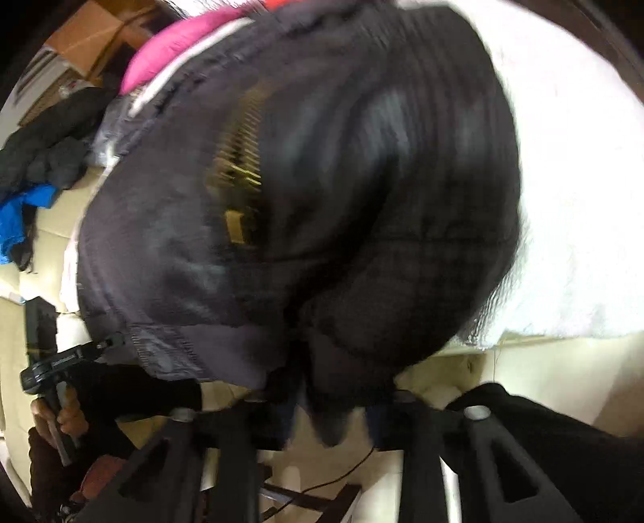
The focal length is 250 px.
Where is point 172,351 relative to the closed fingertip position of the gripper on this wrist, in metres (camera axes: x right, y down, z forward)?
(-0.101, 0.009, 0.004)

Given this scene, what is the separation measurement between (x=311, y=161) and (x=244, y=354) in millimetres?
93

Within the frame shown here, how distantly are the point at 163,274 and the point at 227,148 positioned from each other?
0.07 metres

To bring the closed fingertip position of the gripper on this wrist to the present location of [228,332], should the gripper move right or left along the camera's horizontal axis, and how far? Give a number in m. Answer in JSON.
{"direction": "left", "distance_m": 0.049}

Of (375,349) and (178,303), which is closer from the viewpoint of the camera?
(375,349)

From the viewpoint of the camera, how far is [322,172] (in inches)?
2.74

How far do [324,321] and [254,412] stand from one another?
0.134 ft

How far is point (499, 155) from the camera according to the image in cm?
5.0

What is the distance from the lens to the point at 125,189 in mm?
89

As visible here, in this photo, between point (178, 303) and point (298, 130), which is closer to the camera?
point (298, 130)

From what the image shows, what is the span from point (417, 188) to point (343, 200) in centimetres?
2.2

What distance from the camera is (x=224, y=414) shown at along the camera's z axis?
0.07 m

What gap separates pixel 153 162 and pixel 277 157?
68mm

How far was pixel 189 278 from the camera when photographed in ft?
0.33

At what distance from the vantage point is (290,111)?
6.5 cm

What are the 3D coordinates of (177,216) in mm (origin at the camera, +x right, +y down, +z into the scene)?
(-62, -27, 87)

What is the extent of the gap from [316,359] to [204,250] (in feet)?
0.20

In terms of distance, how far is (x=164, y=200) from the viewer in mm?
86

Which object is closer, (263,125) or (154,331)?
(263,125)

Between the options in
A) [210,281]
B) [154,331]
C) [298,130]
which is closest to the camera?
[298,130]

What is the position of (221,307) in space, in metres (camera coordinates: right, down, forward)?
(-0.047, 0.011, 0.102)

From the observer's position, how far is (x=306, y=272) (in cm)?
8.4

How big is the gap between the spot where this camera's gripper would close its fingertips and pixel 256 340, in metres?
0.04

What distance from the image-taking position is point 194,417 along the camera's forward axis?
0.06m

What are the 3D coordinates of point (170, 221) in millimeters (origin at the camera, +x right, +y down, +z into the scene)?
(-67, -26, 88)

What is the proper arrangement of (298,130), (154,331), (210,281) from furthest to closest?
(154,331) → (210,281) → (298,130)
